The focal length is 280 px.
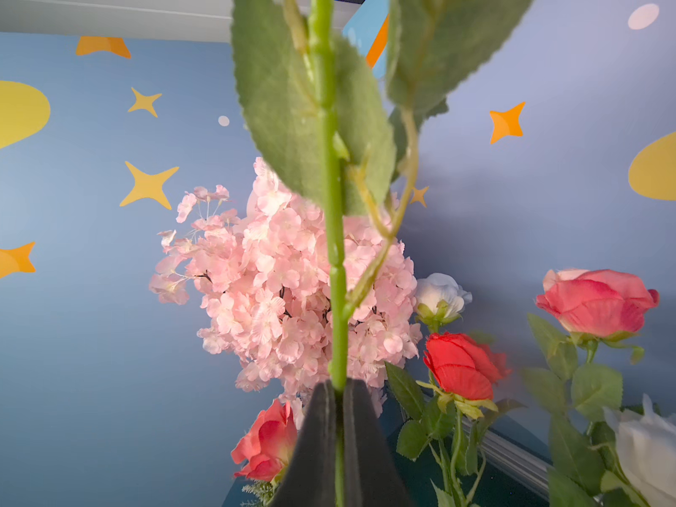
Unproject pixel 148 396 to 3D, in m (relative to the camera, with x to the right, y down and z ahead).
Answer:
(-0.334, 0.232, 0.496)

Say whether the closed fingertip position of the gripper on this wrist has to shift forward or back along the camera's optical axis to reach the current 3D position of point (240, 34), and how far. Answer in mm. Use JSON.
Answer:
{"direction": "back", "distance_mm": 35}

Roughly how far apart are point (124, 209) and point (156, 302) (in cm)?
15.8

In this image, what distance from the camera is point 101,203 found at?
1.465ft

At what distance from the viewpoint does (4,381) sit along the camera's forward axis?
407 mm

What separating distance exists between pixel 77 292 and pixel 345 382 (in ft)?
1.791

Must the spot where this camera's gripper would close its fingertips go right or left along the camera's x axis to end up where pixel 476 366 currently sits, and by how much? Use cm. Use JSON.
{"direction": "right", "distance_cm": 13.1}

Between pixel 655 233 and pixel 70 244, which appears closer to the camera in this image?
pixel 655 233

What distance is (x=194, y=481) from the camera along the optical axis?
1.774 ft

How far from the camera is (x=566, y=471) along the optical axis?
0.243 meters

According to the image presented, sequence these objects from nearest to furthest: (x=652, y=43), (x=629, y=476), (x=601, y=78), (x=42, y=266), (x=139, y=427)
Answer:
(x=629, y=476) → (x=652, y=43) → (x=601, y=78) → (x=42, y=266) → (x=139, y=427)

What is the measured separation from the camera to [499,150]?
44.5cm

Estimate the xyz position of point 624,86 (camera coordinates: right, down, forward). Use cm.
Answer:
(32.1, -17.4, 32.1)

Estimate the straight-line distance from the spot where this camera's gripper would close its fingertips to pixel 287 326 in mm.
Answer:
230

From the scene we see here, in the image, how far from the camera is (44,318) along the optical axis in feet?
1.385

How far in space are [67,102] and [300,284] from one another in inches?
18.28

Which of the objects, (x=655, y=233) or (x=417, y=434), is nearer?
(x=417, y=434)

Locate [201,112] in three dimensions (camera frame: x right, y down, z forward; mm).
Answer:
(-256, -248, 512)

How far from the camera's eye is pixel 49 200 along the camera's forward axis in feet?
1.361

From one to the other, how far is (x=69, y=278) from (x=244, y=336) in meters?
0.336

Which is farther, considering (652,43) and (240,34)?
(652,43)

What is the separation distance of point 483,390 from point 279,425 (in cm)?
19.4

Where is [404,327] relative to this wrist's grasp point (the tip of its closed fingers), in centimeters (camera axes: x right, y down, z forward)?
(8.0, 3.4, 24.3)

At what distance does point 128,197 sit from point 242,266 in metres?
0.281

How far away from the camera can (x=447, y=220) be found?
558 millimetres

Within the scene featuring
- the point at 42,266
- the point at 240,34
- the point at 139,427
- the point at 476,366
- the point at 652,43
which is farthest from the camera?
the point at 139,427

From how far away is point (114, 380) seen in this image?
471 millimetres
